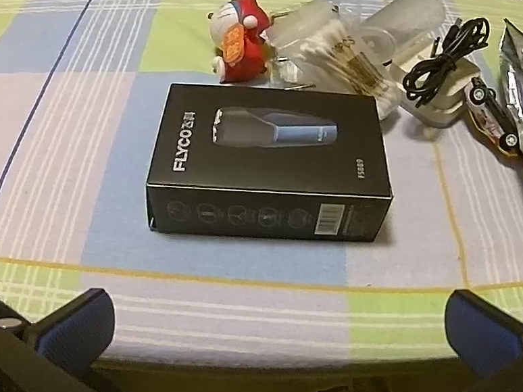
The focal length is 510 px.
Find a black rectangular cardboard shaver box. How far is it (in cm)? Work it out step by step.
Location: (244, 161)
Edge pixels: (153, 156), (386, 169)
Size in the image = sqrt((386 - 153)^2 + (169 - 156)^2) = 233 px
Real size ≈ 12.2 cm
Distance from the camera = focal length * real size / size in the image = 510 * 12.2 / 233 = 26.7 cm
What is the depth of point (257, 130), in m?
0.274
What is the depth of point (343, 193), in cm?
25.2
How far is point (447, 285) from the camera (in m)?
0.268
